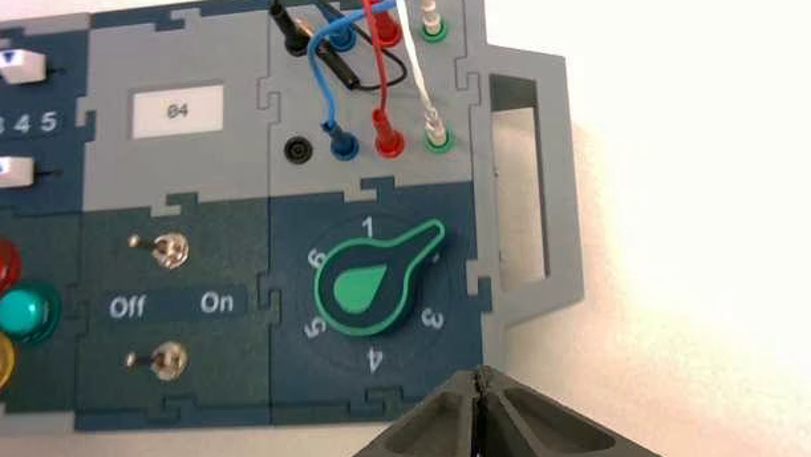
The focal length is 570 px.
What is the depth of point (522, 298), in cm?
25.5
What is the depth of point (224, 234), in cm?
27.3
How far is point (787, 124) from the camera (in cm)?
34.0
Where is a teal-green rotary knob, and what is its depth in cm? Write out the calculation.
Position in the image: (29, 302)
Edge pixels: (27, 284), (27, 342)
Span in pixels = 342 − 284 = 58 px
Real span ≈ 2.8 cm
Depth = focal length × real span ÷ span in pixels = 570 × 2.8 ÷ 58 = 27.5 cm
